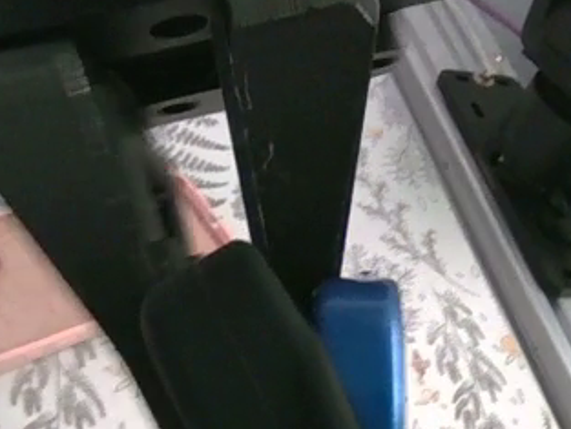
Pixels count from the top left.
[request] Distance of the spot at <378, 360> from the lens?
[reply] About 0.091 m.
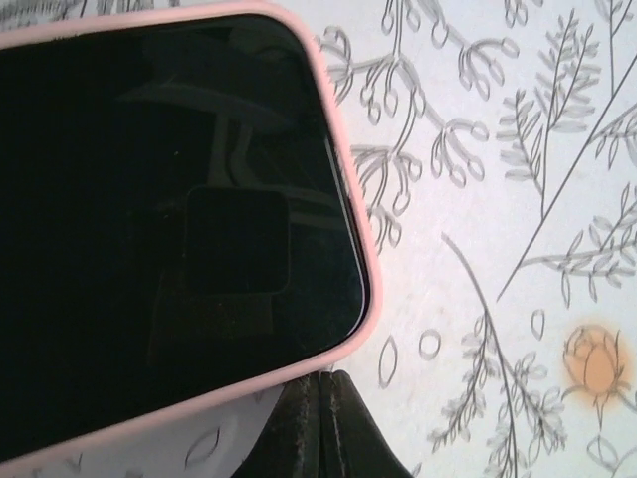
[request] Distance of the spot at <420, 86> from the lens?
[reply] About 0.104 m.
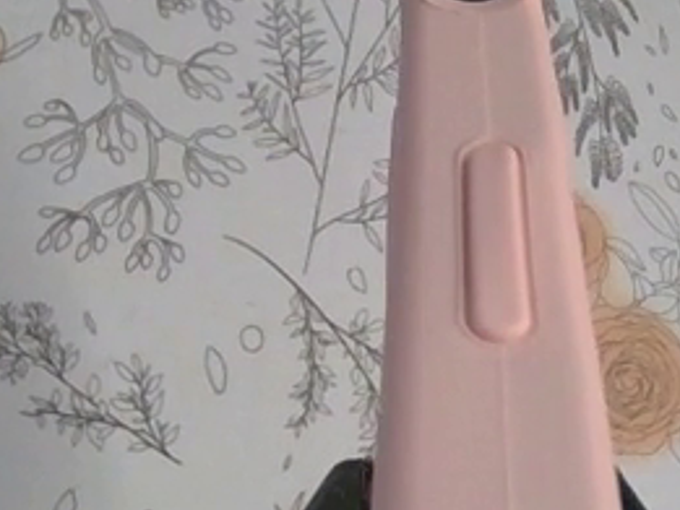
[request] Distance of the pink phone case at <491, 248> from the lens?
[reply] About 0.072 m.
